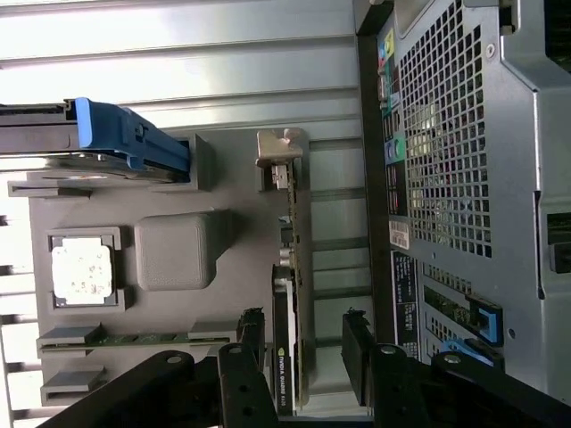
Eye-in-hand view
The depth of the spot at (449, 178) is 16.8 centimetres.
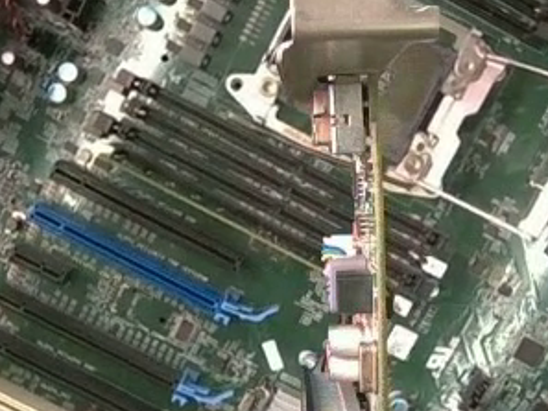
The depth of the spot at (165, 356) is 32.3 centimetres.
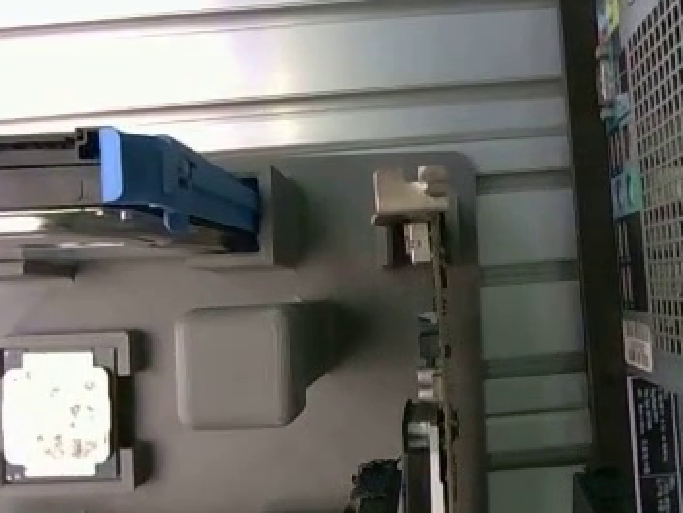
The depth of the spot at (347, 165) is 32.9 centimetres.
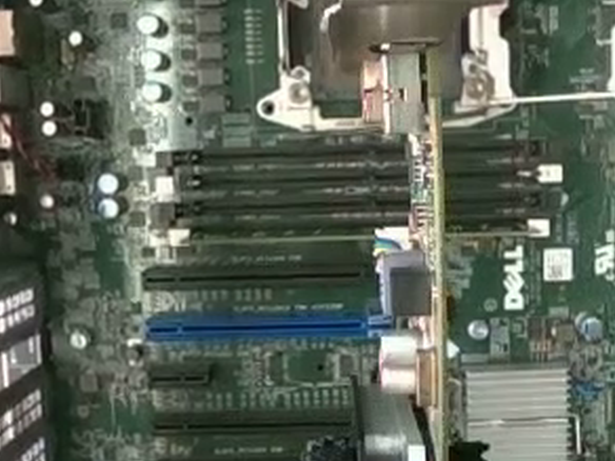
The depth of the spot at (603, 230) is 32.8 centimetres.
